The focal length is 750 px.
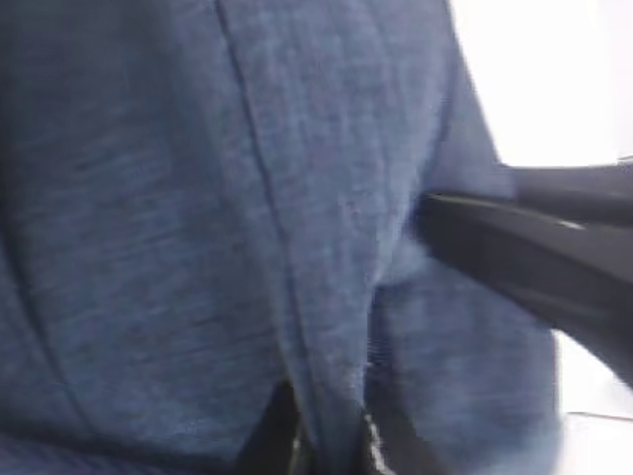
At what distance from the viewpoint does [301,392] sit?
9.8 centimetres

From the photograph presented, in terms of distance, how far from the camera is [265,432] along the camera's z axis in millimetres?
98

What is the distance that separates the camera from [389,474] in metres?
0.088

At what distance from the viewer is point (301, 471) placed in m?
0.092

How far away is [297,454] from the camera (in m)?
0.093

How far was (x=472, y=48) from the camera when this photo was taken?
1.750 feet

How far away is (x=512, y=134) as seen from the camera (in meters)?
0.567
